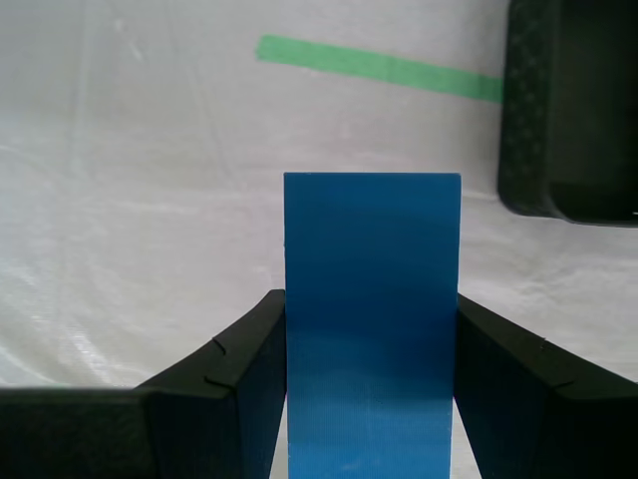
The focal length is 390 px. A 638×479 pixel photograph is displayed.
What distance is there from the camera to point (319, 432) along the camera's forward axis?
0.308ft

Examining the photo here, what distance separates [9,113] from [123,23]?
9.0 centimetres

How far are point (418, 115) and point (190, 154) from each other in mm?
163

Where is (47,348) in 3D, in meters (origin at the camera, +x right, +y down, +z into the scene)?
(-0.179, 0.067, 0.247)

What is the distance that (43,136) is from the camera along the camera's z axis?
24.4 centimetres

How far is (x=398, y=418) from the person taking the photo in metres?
0.094

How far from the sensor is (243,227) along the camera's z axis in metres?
0.267

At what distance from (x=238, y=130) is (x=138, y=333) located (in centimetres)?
15.1

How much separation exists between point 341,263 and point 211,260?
0.192 metres

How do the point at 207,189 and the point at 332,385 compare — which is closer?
the point at 332,385

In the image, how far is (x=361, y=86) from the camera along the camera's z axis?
277 millimetres

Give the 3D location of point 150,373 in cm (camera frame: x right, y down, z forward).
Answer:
(-11.8, 8.7, 25.8)

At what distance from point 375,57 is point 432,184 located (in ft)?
0.737

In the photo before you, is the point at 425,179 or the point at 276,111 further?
the point at 276,111

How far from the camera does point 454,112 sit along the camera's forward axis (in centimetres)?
29.1

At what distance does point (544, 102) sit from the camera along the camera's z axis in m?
0.247

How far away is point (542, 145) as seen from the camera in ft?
0.810

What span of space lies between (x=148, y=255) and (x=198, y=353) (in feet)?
0.695

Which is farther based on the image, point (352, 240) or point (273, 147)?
point (273, 147)

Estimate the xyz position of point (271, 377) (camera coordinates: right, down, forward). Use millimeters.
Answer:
(-11, 27, 78)

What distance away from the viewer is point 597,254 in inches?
12.53
